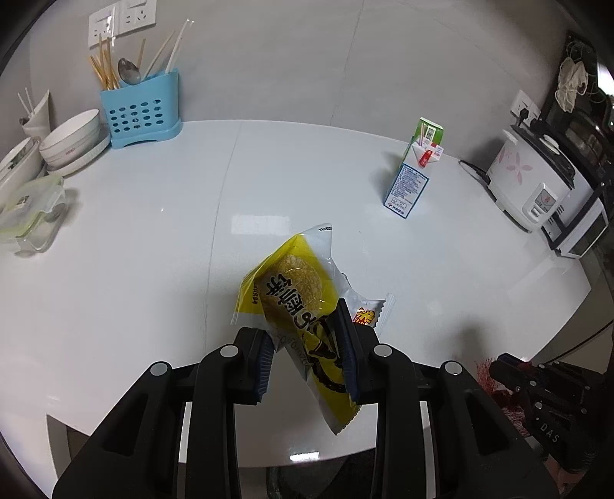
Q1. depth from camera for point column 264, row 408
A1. approx. 15.7 centimetres

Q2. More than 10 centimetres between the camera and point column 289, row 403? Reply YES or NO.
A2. YES

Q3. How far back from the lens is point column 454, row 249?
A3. approx. 30.6 centimetres

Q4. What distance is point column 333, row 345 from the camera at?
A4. approx. 9.9 centimetres

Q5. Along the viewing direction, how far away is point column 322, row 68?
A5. approx. 35.3 centimetres

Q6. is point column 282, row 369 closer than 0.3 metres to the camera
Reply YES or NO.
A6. YES

